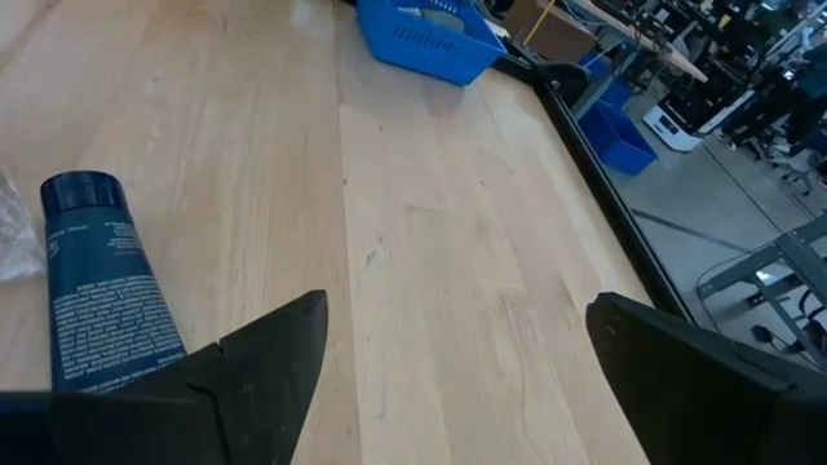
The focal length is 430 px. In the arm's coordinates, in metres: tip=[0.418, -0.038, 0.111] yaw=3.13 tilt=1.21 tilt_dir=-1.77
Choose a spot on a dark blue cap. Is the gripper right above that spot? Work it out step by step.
Dark blue cap: at (75, 189)
Spot straight below the gripper: (321, 456)
Offset right in the image: about -0.126 m
Offset up in the image: about 0.071 m
Image right, in the arm's axes = (cos(yaw), sin(yaw)) = (cos(3.13), sin(3.13)) = (-1.000, 0.012)
Image up, in the arm's axes = (-sin(yaw), cos(yaw)) = (-0.012, -1.000)
Move = offset right * image right + offset up * image up = -0.126 * (-1.000, 0.012) + 0.071 * (-0.012, -1.000) = (0.125, -0.073) m
New position = tip + move = (0.418, -0.038) + (0.125, -0.073) = (0.543, -0.111) m
Distance to move = sqrt(0.125^2 + (-0.073)^2) = 0.145 m
Lined up (within 0.02 m)? 0.145 >= 0.02, so no
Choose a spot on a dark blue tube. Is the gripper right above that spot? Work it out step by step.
Dark blue tube: at (116, 340)
Spot straight below the gripper: (321, 456)
Offset right in the image: about -0.088 m
Offset up in the image: about 0.020 m
Image right, in the arm's axes = (cos(yaw), sin(yaw)) = (cos(3.13), sin(3.13)) = (-1.000, 0.012)
Image up, in the arm's axes = (-sin(yaw), cos(yaw)) = (-0.012, -1.000)
Move = offset right * image right + offset up * image up = -0.088 * (-1.000, 0.012) + 0.020 * (-0.012, -1.000) = (0.088, -0.021) m
New position = tip + move = (0.418, -0.038) + (0.088, -0.021) = (0.506, -0.059) m
Distance to move = sqrt(0.088^2 + (-0.021)^2) = 0.090 m
Lined up (within 0.02 m)? 0.090 >= 0.02, so no
